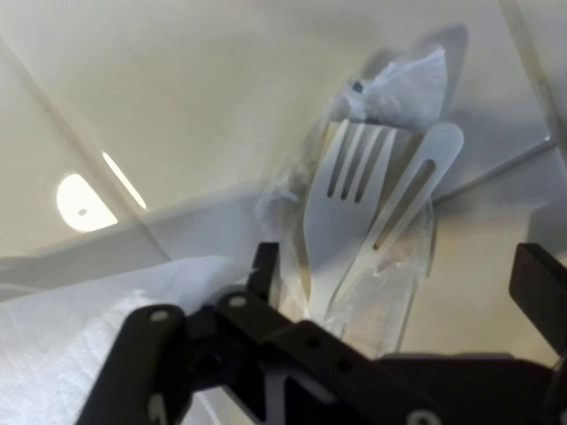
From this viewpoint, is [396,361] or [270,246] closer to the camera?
[396,361]

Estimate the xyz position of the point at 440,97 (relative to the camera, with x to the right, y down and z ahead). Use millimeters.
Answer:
(56, -41, 150)

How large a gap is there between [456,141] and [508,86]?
0.082 ft

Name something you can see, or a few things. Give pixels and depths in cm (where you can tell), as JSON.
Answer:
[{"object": "bagged plastic fork", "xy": [346, 206], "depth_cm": 16.8}, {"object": "white quilted sheet", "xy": [50, 337]}]

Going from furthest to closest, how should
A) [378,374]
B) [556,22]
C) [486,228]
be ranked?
[486,228], [556,22], [378,374]

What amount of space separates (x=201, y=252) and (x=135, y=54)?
7.9 cm

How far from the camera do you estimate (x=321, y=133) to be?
0.159m

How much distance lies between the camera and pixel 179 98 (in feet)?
0.529

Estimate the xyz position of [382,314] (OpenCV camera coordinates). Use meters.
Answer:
(0.042, 0.044, 0.182)

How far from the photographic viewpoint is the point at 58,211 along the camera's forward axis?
18.3cm

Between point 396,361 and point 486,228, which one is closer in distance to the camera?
point 396,361

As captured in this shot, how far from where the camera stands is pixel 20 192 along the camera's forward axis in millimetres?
182

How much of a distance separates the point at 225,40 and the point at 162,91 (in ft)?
0.098

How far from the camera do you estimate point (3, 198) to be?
0.603ft

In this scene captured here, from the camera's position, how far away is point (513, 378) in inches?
3.43

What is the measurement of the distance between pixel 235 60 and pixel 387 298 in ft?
0.364

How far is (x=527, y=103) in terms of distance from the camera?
14.7cm

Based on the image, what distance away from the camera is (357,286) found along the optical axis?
179mm
